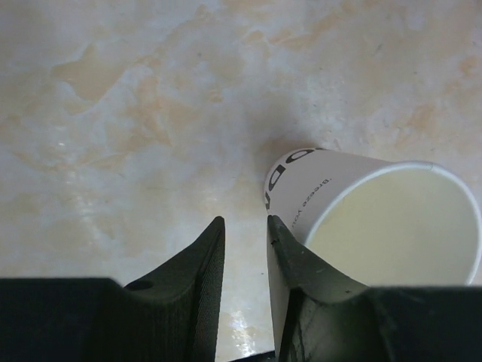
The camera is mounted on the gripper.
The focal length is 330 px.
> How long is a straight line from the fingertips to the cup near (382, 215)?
Looks like 0.104 m.
